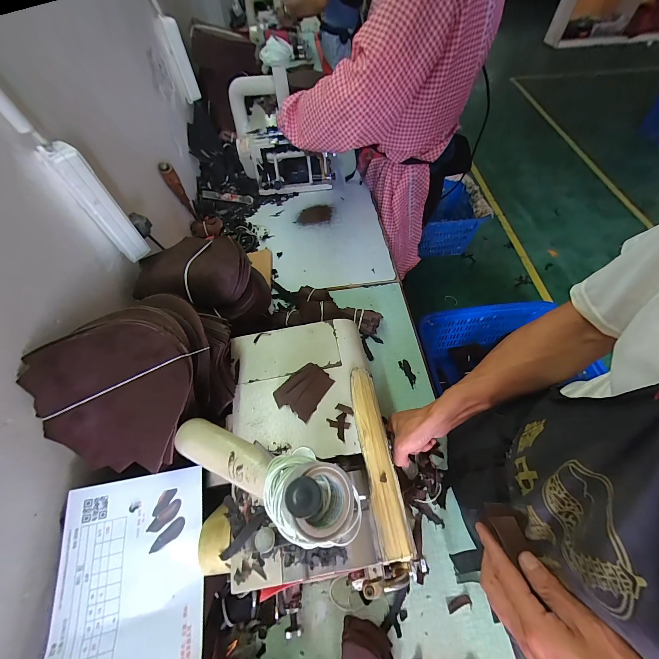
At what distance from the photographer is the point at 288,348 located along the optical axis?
487 millimetres

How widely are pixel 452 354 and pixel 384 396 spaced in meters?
0.99

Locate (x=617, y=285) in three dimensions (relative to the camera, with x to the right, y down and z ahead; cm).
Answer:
(27.5, -4.2, 27.8)

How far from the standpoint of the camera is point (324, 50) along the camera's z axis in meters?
1.40

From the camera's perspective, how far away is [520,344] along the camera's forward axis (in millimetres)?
378

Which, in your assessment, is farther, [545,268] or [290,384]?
[545,268]

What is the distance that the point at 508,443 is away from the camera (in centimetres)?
35.2

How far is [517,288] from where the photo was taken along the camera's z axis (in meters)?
1.71

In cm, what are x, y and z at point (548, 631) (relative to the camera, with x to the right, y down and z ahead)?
(17.1, 23.5, 22.7)

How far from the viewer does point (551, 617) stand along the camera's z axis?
233 mm

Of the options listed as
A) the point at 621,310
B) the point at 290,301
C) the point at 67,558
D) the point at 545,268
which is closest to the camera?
the point at 621,310

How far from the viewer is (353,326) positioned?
51.4 cm

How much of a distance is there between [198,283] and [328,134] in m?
0.43

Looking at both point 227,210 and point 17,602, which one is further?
point 227,210

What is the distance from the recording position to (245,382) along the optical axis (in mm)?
460

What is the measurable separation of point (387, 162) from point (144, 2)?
0.66 meters

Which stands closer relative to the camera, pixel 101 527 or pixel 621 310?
pixel 621 310

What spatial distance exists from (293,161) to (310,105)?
0.31m

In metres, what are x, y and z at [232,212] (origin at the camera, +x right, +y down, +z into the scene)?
(-0.298, -0.361, 0.900)

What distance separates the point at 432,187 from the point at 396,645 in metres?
1.00

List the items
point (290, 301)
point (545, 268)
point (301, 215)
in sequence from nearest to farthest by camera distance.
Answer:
point (290, 301) < point (301, 215) < point (545, 268)

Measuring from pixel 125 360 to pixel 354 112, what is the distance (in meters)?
0.60

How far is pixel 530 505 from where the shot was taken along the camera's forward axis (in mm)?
266
